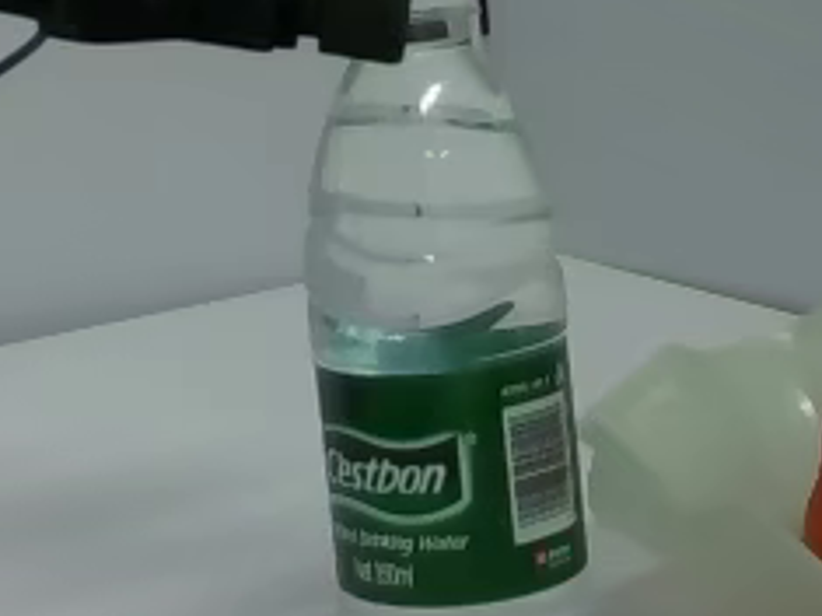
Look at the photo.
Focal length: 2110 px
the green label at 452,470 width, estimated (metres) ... 0.057
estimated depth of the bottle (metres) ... 0.475
